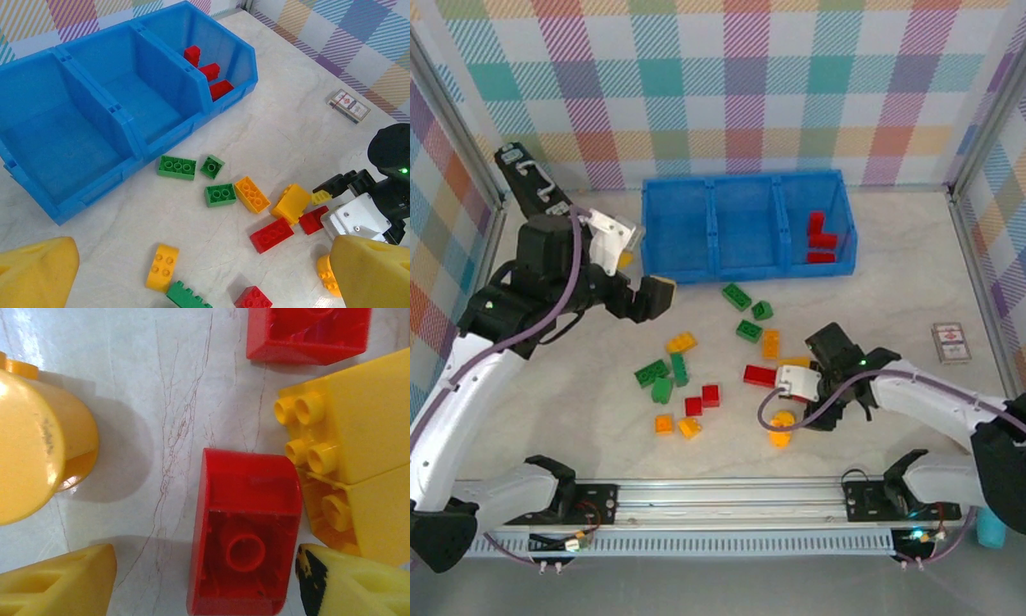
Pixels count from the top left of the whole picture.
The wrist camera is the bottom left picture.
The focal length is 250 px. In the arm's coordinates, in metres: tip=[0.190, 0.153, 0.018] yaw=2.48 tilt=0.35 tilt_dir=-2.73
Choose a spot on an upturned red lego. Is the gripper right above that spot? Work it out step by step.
Upturned red lego: pixel (246, 532)
Going straight down, the gripper lands at: (205, 557)
Error right in the picture ~ 0.012 m
Error up in the picture ~ 0.012 m
Picture right, in the arm's axes = (cos(yaw), sin(yaw)) = (cos(2.48), sin(2.48)) = (-0.789, 0.614)
Picture up, in the arm's axes = (-sin(yaw), cos(yaw)) = (-0.614, -0.789)
Move = error right * picture right + error up * picture up = 0.012 * (-0.789, 0.614) + 0.012 * (-0.614, -0.789) = (-0.017, -0.002) m
Target = tip + move = (0.190, 0.153) + (-0.017, -0.002) = (0.173, 0.151) m
Distance to move = sqrt((-0.017)**2 + (-0.002)**2) = 0.017 m
Lined up (within 0.02 m)? 0.017 < 0.02, so yes
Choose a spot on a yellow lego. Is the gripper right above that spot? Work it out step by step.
Yellow lego: pixel (352, 435)
Going straight down, the gripper lands at: (205, 557)
Error right in the picture ~ 0.038 m
Error up in the picture ~ 0.044 m
Picture right, in the arm's axes = (cos(yaw), sin(yaw)) = (cos(2.48), sin(2.48)) = (-0.789, 0.614)
Picture up, in the arm's axes = (-sin(yaw), cos(yaw)) = (-0.614, -0.789)
Move = error right * picture right + error up * picture up = 0.038 * (-0.789, 0.614) + 0.044 * (-0.614, -0.789) = (-0.057, -0.011) m
Target = tip + move = (0.190, 0.153) + (-0.057, -0.011) = (0.133, 0.142) m
Distance to move = sqrt((-0.057)**2 + (-0.011)**2) = 0.058 m
Lined up (within 0.02 m)? 0.058 >= 0.02, so no
